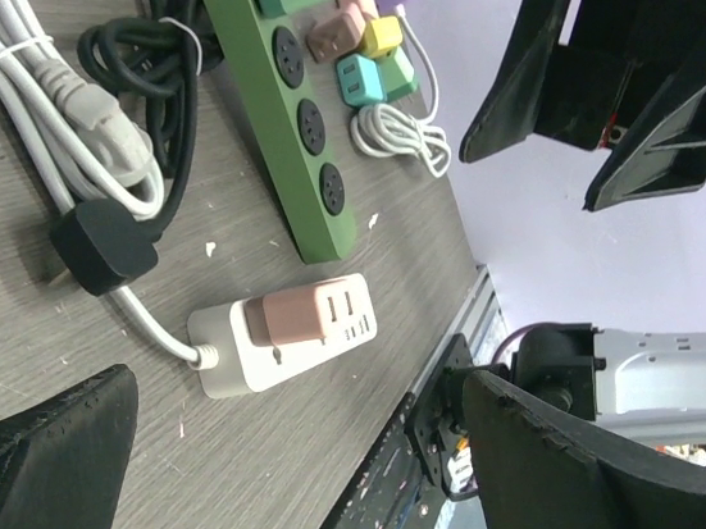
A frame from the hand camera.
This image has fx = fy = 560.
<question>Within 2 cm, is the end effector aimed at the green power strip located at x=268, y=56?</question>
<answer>no</answer>
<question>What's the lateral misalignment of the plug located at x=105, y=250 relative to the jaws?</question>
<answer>left: 7.5 cm</answer>
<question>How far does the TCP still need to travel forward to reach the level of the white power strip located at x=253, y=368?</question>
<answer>7.8 cm</answer>
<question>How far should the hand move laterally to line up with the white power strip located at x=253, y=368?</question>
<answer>left: 2.5 cm</answer>
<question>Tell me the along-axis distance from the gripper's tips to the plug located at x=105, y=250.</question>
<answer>7.2 cm</answer>
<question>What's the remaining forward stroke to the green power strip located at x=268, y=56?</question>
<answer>23.6 cm</answer>
